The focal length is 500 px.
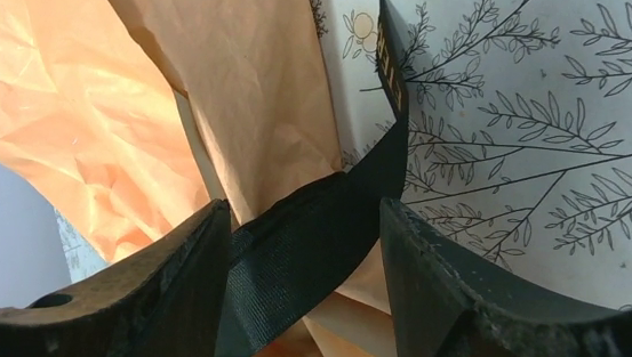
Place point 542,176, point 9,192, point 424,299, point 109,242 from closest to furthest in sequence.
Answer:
point 424,299, point 542,176, point 109,242, point 9,192

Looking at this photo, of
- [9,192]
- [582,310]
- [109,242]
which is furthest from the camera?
[9,192]

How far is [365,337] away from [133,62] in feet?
0.358

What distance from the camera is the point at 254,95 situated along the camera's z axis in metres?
0.166

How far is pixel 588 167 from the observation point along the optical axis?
0.139 metres

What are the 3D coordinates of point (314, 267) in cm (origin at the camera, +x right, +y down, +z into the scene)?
(0.0, 2.7, 15.0)

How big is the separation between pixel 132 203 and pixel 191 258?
0.113m

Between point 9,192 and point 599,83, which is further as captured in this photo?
point 9,192

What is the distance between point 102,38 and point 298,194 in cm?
8.1

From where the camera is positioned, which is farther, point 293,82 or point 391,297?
point 293,82

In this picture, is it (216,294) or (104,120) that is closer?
(216,294)

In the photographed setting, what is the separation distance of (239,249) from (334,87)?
85mm

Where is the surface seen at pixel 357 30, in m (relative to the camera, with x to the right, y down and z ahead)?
(0.016, -0.058, 0.190)

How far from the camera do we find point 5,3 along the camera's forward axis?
0.172 m

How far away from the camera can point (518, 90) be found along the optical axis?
5.86 inches

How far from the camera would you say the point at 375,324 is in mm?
149

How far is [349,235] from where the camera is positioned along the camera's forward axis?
15.2 centimetres

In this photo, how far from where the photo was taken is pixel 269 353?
0.537ft

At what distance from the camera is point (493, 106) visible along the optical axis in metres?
0.156

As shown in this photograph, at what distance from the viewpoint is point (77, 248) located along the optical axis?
22.81 inches

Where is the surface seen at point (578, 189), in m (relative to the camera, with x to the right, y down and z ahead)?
(0.075, 0.003, 0.142)

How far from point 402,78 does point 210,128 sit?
0.071m
